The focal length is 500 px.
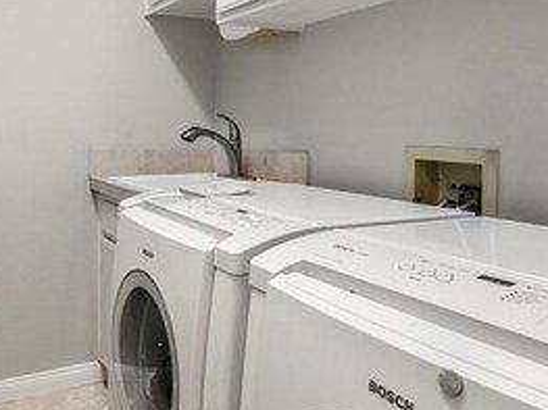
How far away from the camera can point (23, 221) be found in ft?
6.08

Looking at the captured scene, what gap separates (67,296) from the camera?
6.61 feet

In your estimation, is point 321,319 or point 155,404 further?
point 155,404

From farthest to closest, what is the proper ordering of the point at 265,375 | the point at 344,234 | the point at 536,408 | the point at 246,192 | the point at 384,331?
1. the point at 246,192
2. the point at 344,234
3. the point at 265,375
4. the point at 384,331
5. the point at 536,408

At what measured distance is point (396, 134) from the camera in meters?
1.59

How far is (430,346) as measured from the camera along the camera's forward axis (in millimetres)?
621

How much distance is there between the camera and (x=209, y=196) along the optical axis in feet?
4.57

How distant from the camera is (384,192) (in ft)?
5.41

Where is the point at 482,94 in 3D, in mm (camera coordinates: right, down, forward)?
(489, -288, 1382)

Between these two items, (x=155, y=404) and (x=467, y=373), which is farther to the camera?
(x=155, y=404)

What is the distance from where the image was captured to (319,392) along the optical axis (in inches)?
28.3

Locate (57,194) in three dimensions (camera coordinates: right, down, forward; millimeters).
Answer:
(-886, -39, 1920)

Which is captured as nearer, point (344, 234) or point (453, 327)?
point (453, 327)

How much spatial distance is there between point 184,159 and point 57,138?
59cm

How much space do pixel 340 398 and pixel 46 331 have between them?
5.42 ft

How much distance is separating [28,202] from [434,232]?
58.3 inches

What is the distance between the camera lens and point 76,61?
1877 mm

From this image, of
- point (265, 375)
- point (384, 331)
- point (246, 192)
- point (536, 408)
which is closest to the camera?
point (536, 408)

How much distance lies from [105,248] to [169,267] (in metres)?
1.04

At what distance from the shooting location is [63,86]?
1862 mm

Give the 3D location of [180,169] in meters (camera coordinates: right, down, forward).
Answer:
(-0.44, -0.17, 2.25)

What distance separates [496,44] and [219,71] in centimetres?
123

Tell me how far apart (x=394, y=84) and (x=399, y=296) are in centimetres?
100
